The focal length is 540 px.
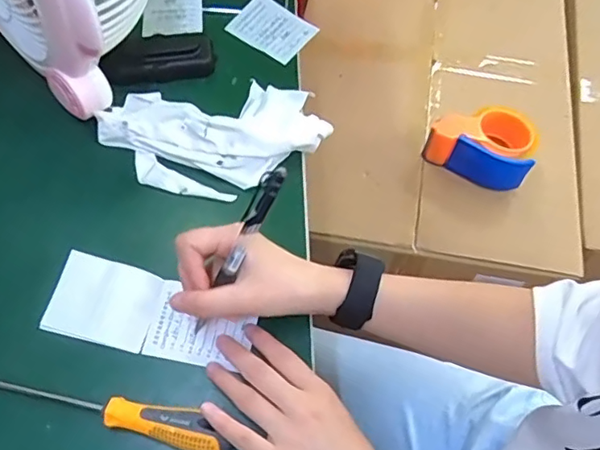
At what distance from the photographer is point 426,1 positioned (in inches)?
38.31

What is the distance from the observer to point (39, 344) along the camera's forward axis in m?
0.423

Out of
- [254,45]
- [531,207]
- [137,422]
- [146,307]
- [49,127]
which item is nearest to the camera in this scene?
[137,422]

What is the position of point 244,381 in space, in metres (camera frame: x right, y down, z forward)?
(-0.042, 0.118, 0.400)

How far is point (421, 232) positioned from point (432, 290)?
0.279 m

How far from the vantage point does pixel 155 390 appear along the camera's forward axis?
0.411 meters

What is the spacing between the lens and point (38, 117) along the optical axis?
525mm

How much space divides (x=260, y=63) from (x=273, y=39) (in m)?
0.037

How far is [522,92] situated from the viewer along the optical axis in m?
0.831

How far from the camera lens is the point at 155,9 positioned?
616mm

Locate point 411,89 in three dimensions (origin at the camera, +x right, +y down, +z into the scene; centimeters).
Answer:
(17.0, -20.5, 83.9)

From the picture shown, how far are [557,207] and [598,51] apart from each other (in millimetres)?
282

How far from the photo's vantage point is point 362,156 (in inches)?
30.15

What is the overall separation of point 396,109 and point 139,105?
41.0 centimetres

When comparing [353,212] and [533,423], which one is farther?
[353,212]

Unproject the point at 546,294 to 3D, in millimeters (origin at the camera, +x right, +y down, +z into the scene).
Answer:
(194, 55, 425)

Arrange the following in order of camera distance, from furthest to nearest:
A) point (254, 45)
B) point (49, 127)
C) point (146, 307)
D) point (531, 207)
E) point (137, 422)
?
point (531, 207) → point (254, 45) → point (49, 127) → point (146, 307) → point (137, 422)

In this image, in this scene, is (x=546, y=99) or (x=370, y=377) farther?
(x=546, y=99)

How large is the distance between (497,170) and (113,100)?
1.566 feet

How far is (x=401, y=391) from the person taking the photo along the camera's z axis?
1.944ft

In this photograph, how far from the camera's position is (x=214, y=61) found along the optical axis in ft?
1.898

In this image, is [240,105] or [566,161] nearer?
[240,105]

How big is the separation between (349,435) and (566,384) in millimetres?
166
